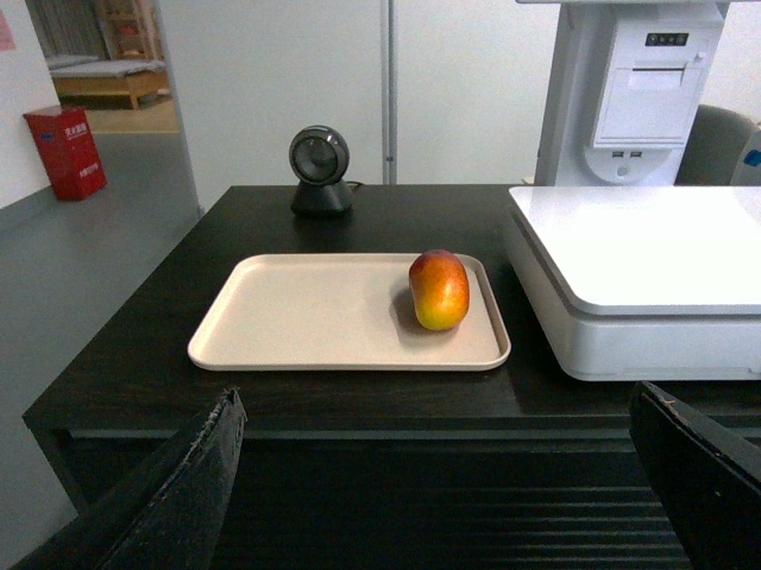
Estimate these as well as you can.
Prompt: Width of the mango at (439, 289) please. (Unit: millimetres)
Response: 58 mm

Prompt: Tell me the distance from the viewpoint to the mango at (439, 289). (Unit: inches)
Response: 18.4 in

